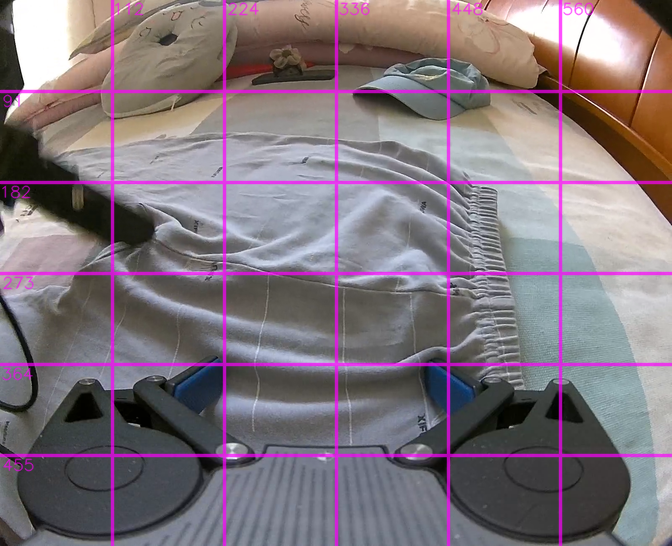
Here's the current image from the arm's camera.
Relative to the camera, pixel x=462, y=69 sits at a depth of 0.42 metres.
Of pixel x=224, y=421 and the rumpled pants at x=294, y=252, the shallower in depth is pixel x=224, y=421.
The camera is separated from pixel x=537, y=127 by 0.39 metres.
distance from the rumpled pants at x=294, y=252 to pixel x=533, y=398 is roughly 0.15 metres
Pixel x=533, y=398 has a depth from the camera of 0.07 metres.
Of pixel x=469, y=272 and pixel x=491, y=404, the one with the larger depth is pixel x=469, y=272.
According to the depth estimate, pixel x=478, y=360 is 0.14 metres from the camera.
